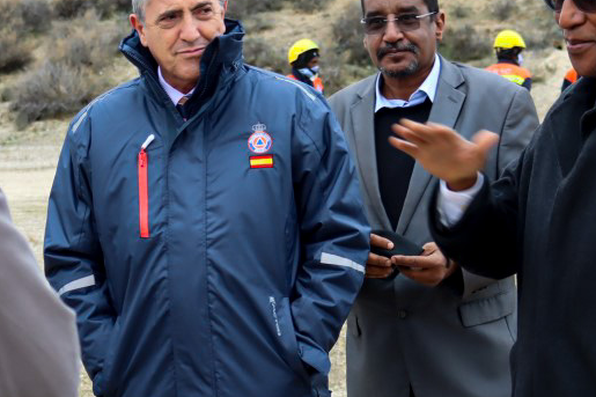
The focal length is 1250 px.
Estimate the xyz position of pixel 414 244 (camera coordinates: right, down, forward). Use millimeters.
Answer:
(420, 166, 4530)

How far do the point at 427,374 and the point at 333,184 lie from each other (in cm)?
94

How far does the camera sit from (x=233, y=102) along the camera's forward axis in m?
4.04

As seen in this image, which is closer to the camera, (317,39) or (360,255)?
(360,255)

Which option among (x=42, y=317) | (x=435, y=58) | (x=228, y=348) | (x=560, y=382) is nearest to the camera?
(x=42, y=317)

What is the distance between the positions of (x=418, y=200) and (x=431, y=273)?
37cm

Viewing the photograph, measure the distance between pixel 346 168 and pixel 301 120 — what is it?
21cm

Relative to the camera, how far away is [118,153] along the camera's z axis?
402cm

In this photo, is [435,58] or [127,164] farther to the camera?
[435,58]

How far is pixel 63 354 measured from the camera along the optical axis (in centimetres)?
220

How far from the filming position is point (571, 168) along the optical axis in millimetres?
3351

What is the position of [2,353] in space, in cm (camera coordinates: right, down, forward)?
(-50, 26, 212)

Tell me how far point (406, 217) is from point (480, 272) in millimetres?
978

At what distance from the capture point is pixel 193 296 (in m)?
3.84

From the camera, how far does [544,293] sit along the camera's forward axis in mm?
3295

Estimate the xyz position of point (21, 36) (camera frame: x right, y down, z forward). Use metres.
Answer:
(-7.28, -4.27, 32.57)

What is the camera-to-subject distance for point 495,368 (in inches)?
183

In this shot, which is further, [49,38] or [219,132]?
[49,38]

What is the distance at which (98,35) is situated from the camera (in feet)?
103

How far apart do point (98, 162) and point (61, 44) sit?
88.0 ft

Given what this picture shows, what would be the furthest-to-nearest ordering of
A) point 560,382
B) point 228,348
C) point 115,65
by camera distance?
point 115,65 → point 228,348 → point 560,382

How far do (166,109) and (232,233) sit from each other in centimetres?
50

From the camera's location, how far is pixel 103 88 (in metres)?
27.9
